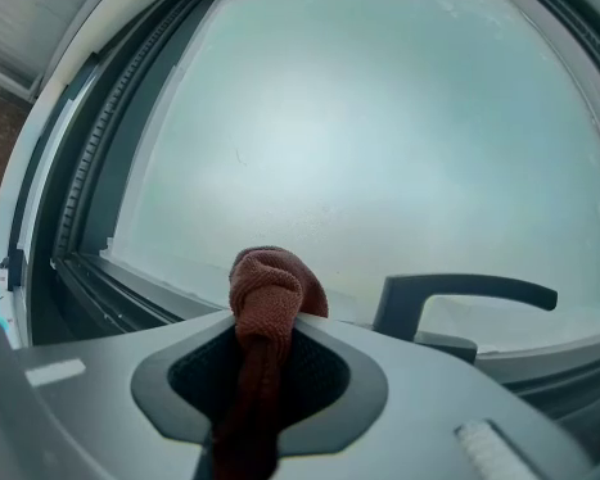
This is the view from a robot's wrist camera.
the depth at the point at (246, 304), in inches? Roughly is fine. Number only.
3
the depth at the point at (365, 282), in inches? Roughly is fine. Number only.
6
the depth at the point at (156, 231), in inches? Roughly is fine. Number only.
8
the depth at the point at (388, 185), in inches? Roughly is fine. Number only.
6
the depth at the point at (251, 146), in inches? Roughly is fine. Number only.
8
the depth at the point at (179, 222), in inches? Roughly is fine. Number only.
8
